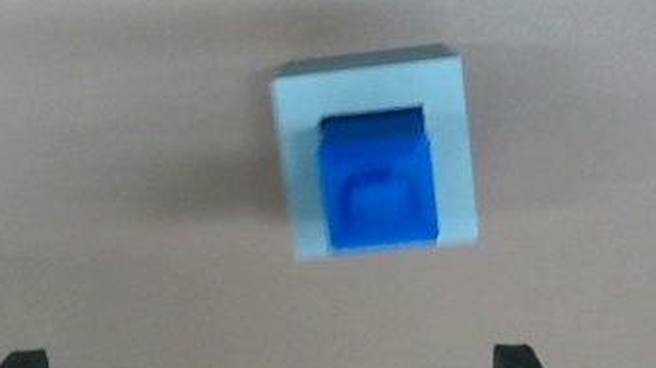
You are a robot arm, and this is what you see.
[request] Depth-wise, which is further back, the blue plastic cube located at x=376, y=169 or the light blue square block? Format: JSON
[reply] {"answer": "light blue square block"}
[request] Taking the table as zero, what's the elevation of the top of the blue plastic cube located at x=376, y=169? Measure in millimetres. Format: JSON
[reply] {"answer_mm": 134}
